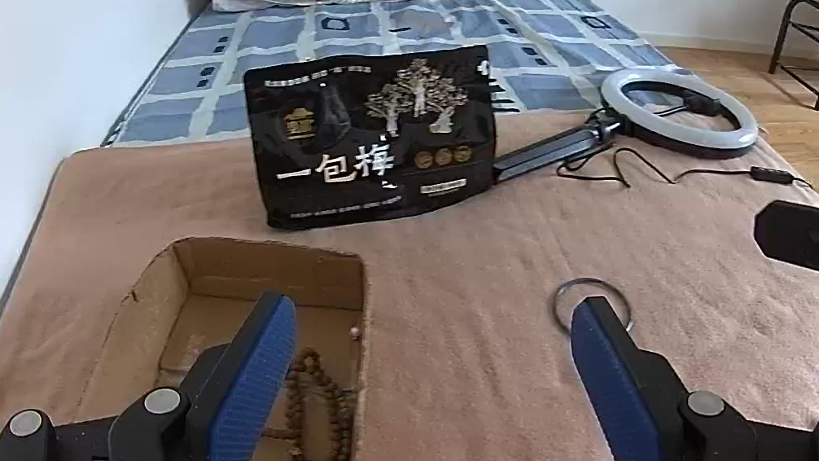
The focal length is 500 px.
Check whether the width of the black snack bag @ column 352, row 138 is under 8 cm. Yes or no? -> No.
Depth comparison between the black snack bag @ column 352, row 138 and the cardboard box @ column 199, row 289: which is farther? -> That would be the black snack bag.
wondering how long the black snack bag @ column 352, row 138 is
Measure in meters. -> I'd put the black snack bag @ column 352, row 138 at 0.232 m.
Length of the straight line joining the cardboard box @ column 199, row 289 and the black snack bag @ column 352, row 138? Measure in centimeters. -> Roughly 19.5 cm in a straight line.
